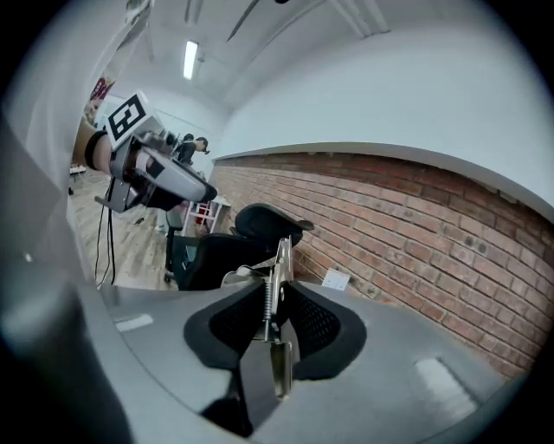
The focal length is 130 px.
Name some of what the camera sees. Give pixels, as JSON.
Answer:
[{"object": "clip", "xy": [274, 296]}]

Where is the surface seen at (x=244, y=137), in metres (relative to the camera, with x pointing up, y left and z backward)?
(1.083, 0.441, -1.561)

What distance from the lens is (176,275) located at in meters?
0.67

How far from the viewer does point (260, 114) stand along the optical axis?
1.37 meters

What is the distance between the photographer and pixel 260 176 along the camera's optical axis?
50.51 inches

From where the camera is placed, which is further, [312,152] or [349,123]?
[312,152]

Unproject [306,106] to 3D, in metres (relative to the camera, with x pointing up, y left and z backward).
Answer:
(0.822, -0.216, -0.774)

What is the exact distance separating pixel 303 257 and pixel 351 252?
27.2 centimetres

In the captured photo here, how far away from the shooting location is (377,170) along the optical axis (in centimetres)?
51.3

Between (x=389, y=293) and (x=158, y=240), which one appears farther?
(x=158, y=240)

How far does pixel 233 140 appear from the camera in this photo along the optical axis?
1.95 metres

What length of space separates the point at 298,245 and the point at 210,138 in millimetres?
3723

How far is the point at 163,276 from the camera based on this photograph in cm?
92.7

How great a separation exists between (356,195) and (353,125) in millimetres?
346

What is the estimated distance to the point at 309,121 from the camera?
725 millimetres

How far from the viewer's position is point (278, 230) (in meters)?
0.48

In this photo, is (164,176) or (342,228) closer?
(164,176)

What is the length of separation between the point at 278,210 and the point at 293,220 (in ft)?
0.19
